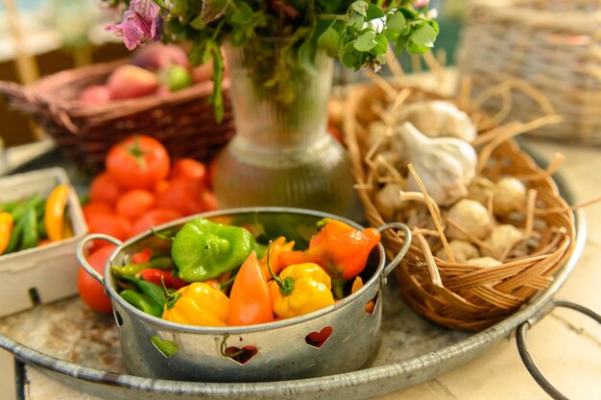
<question>How far is the glass vase from where the picture was taken? Use inches. Roughly is fine. Return JSON.</question>
<answer>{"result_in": 28}</answer>
<question>How far does the camera sit from the red pepper at (x=337, y=250)? Use inches. Roughly is fine. Return JSON.</question>
<answer>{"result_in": 24}</answer>
<question>quick q: the green bell pepper at (x=210, y=249) under 9.8 in from the cam? Return JSON.</question>
<answer>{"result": false}</answer>
<question>Compare the yellow bell pepper at (x=198, y=306) with pixel (x=49, y=109): which one is closer to the camera? Return JSON.</question>
<answer>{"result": "yellow bell pepper at (x=198, y=306)"}</answer>
<question>From the camera's viewpoint, is pixel (x=240, y=8) closer in than pixel (x=433, y=120)? Return JSON.</question>
<answer>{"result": true}</answer>
